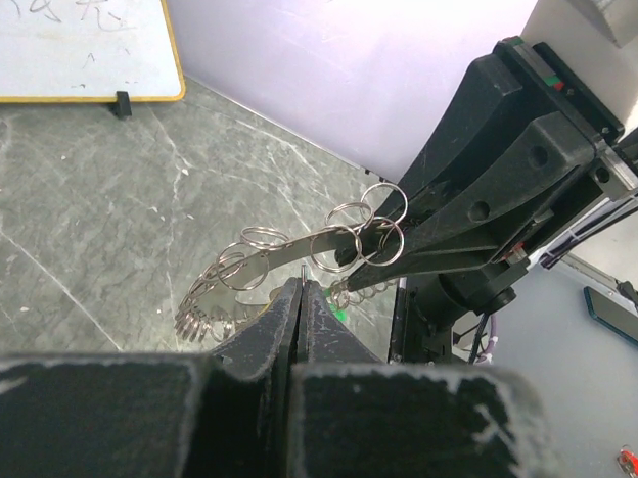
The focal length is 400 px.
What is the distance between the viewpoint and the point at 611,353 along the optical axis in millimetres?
666

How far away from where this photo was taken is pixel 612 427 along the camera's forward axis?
0.553 meters

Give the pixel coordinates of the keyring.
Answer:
[330,259]

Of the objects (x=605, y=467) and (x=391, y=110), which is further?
(x=391, y=110)

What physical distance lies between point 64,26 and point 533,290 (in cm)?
78.1

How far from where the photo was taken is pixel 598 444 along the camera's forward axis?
52.0 centimetres

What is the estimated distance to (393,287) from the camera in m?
0.544

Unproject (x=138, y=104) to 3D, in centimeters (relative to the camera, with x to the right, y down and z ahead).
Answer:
(-25.1, -18.7, 55.6)

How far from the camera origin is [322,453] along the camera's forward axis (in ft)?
0.098

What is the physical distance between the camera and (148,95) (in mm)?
533

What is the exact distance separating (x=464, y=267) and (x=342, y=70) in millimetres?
515

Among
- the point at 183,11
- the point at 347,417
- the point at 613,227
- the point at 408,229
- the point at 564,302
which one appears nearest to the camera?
the point at 347,417

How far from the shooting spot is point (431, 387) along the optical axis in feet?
0.108

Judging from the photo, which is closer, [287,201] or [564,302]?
[287,201]

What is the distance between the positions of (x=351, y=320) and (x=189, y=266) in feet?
0.645

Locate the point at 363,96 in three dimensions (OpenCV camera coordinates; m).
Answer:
(0.074, -0.236, 0.663)

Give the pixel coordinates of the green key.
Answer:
[339, 315]

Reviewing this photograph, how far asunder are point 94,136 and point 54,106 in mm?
63

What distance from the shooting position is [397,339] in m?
0.486
